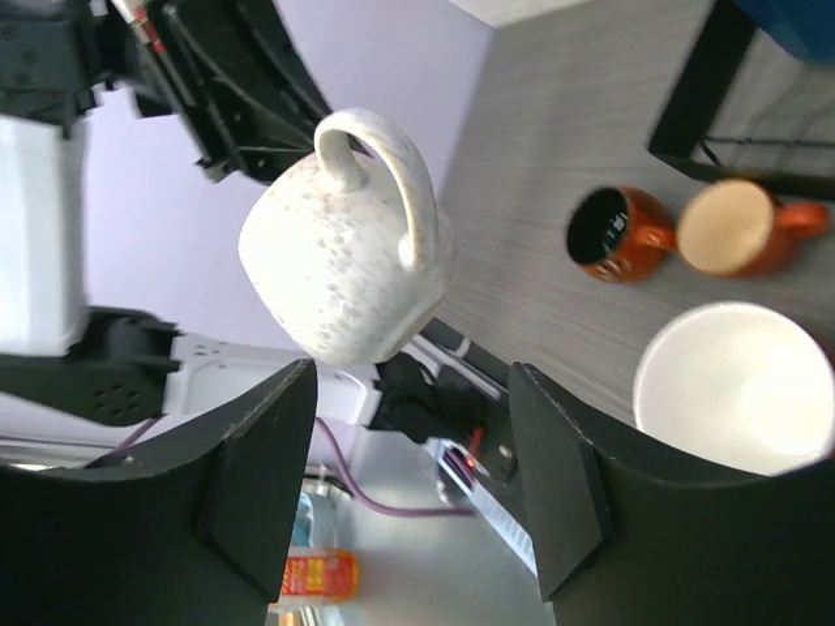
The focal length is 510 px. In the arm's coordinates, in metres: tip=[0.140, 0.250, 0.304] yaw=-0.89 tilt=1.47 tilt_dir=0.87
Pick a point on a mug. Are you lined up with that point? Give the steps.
Mug: pixel (349, 251)
Spot straight below the gripper: (807, 455)
Gap right in the picture ≈ -0.044 m
Gap up in the picture ≈ 0.068 m
Picture right, in the arm's axes = (cos(yaw), sin(yaw)) = (cos(-0.89), sin(-0.89)) = (0.629, -0.777)
Picture up, in the arm's axes = (-sin(yaw), cos(yaw)) = (0.777, 0.629)
Move = gap right × picture right + gap up × picture up = -0.044 × (0.629, -0.777) + 0.068 × (0.777, 0.629) = (0.025, 0.077) m
Goal = tip + move = (0.140, 0.250) + (0.025, 0.077) = (0.165, 0.327) m
Length of the move = √(0.025² + 0.077²) = 0.081 m
Lined up (within 0.02 m)? 0.081 ≥ 0.02, so no
